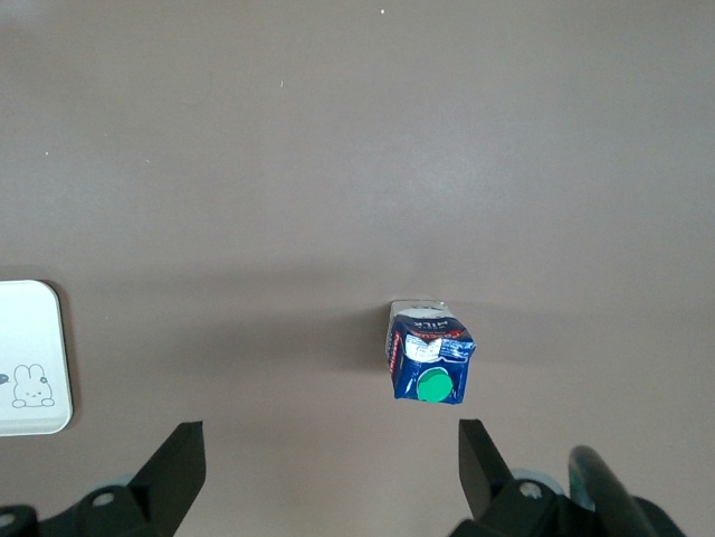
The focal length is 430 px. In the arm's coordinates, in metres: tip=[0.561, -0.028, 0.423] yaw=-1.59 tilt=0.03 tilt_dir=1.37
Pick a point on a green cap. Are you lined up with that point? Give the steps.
Green cap: pixel (436, 386)
Going straight down, the gripper lands at: (358, 279)
Offset right in the image ~ 0.074 m
Offset up in the image ~ -0.073 m
Image right, in the arm's axes = (cos(yaw), sin(yaw)) = (cos(-1.59), sin(-1.59)) = (-0.019, -1.000)
Image up, in the arm's axes = (-sin(yaw), cos(yaw)) = (1.000, -0.019)
Move = offset right * image right + offset up * image up = 0.074 * (-0.019, -1.000) + (-0.073) * (1.000, -0.019) = (-0.074, -0.073) m
New position = tip + move = (0.561, -0.028) + (-0.074, -0.073) = (0.487, -0.101) m
Distance to move = sqrt((-0.074)**2 + (-0.073)**2) = 0.104 m
Lined up (within 0.02 m)? 0.104 >= 0.02, so no
